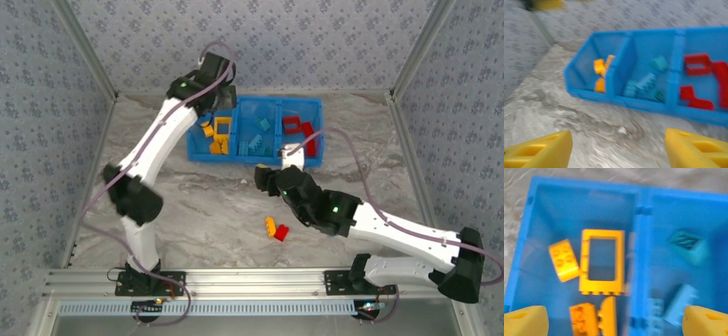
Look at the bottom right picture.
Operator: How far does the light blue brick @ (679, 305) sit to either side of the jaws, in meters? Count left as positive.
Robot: -0.097
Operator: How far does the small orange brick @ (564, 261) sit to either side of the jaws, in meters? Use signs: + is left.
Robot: 0.076
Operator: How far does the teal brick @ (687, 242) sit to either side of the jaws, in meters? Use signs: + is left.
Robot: -0.120
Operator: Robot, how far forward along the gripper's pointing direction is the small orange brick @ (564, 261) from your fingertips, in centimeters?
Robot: 20.8
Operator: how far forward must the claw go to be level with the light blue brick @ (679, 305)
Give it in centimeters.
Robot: 17.5
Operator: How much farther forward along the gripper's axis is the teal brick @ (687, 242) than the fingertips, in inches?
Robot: 9.8
